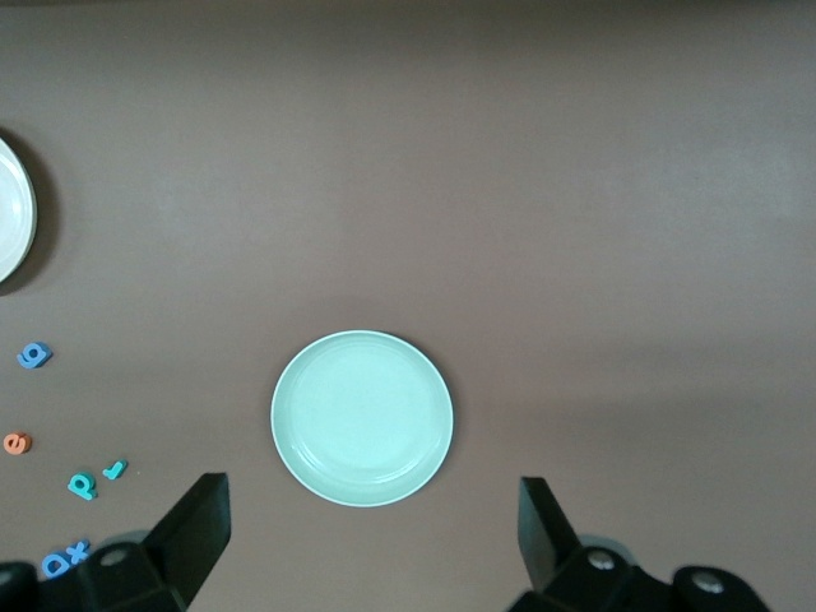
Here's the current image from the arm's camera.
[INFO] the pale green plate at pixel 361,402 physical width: 19.8 centimetres.
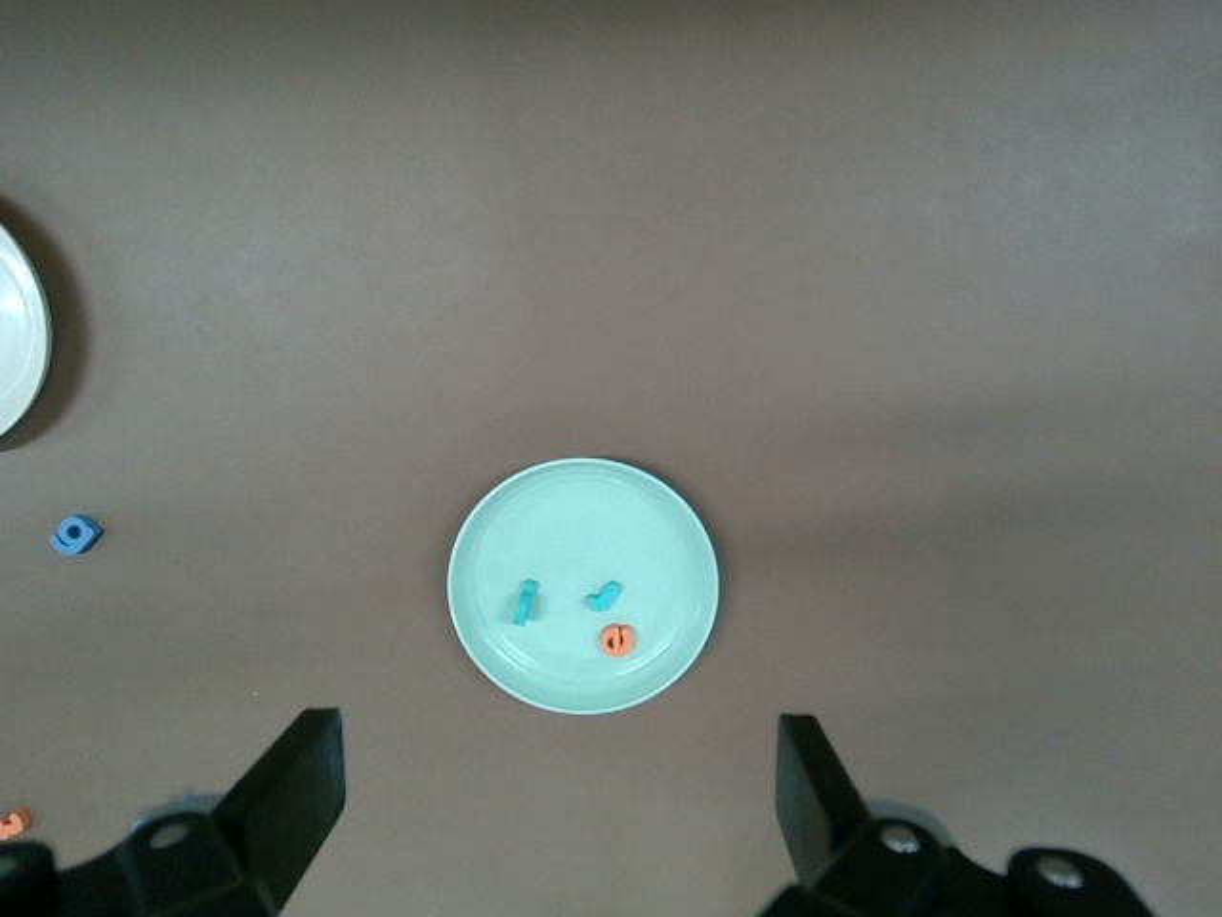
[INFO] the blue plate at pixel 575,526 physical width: 19.7 centimetres.
